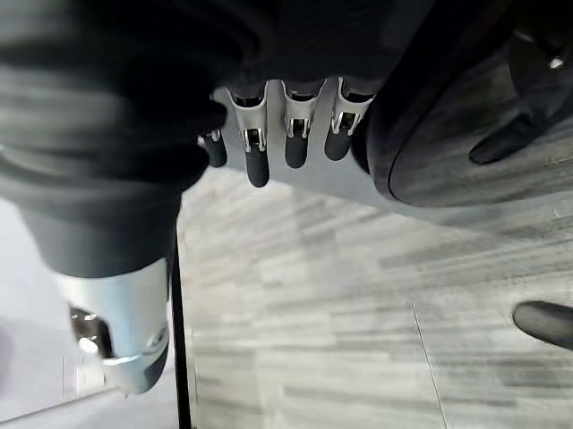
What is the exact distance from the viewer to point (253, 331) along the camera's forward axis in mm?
1000

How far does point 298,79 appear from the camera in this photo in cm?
8.6

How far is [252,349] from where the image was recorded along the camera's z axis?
3.287ft

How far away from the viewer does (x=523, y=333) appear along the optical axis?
0.50m

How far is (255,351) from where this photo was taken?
0.99m

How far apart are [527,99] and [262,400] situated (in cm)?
106.7

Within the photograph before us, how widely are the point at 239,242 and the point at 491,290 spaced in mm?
765

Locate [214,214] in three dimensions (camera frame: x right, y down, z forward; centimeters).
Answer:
(-24.6, -6.1, 121.0)

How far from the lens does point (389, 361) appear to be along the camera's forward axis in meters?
0.66

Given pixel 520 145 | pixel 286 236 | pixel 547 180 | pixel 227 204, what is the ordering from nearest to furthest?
pixel 520 145, pixel 547 180, pixel 286 236, pixel 227 204

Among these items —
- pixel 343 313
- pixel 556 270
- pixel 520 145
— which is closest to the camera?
pixel 520 145

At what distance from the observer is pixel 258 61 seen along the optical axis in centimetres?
7.0

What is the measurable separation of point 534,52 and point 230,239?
1057mm

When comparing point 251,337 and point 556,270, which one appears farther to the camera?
point 251,337

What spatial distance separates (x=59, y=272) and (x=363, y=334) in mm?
750

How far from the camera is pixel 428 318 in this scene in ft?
2.00

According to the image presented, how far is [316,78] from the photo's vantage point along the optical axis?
0.281ft

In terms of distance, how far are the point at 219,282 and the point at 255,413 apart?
1.577 feet

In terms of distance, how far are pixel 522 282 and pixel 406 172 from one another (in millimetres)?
487

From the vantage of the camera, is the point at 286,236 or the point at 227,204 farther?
the point at 227,204

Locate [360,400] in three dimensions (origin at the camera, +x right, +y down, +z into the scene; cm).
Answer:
(22.3, 43.5, 71.3)

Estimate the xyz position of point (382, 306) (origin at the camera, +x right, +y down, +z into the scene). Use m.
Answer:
(0.266, 0.187, 0.678)

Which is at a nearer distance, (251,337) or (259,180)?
(259,180)
